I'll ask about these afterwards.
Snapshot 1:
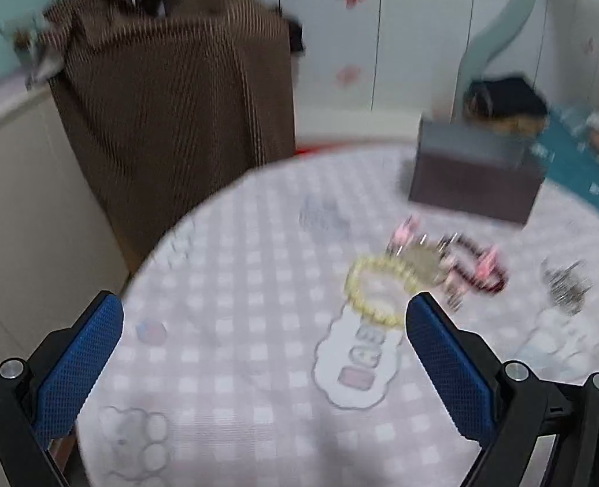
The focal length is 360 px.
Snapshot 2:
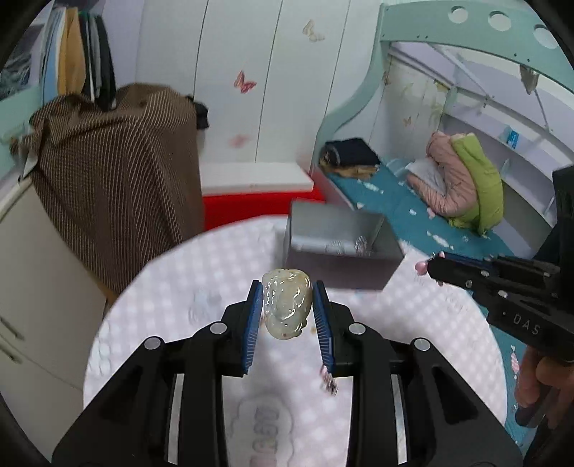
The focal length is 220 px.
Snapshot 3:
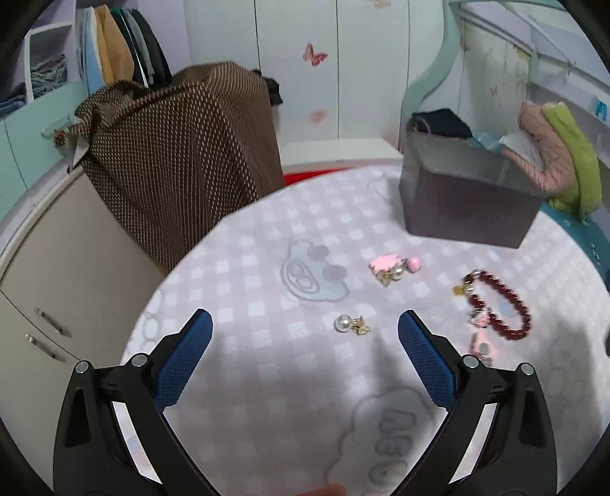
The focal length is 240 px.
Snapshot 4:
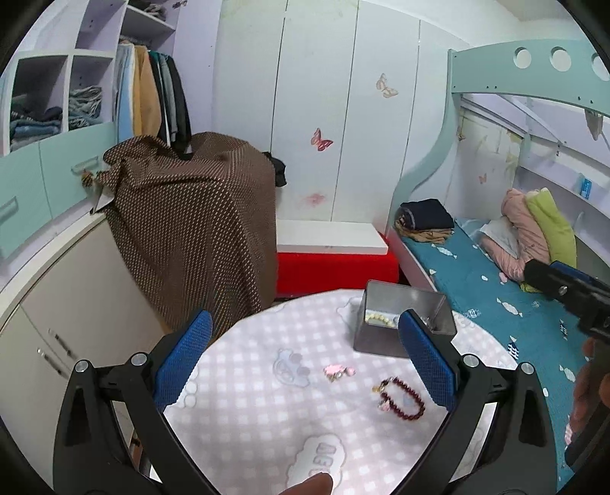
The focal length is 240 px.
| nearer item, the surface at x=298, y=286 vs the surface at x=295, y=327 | the surface at x=295, y=327 |
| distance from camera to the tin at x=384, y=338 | 29.1 cm |
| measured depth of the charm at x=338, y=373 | 28.4 cm |
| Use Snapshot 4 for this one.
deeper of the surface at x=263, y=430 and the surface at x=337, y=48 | the surface at x=337, y=48 |
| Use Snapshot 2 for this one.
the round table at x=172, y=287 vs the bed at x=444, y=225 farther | the bed |
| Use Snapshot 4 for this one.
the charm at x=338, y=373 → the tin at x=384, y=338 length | 7.9 cm |
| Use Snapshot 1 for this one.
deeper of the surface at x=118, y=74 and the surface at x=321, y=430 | the surface at x=118, y=74 |
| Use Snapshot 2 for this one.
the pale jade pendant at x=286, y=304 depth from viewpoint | 12.4 cm |
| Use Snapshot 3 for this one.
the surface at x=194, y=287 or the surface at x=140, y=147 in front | the surface at x=194, y=287 |
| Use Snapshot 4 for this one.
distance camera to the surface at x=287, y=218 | 144.8 cm |
